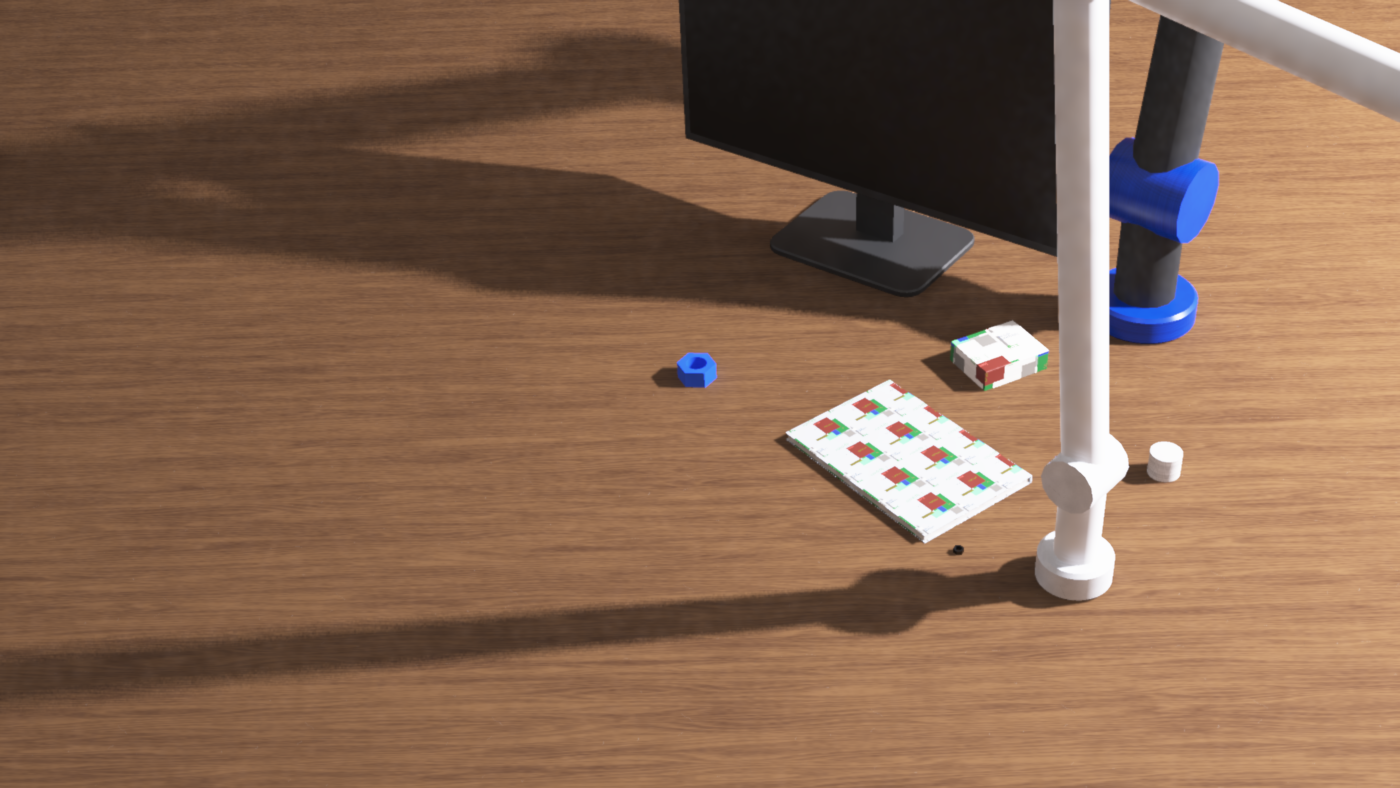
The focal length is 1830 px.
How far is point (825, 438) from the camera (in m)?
1.99
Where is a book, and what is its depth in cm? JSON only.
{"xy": [908, 460], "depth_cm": 194.9}
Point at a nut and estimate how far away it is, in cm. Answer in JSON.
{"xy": [696, 370], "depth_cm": 207.8}
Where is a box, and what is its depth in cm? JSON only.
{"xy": [999, 355], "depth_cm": 206.7}
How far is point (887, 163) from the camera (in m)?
2.23
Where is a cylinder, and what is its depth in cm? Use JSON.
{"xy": [1164, 462], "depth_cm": 190.4}
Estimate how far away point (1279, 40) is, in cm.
134.4
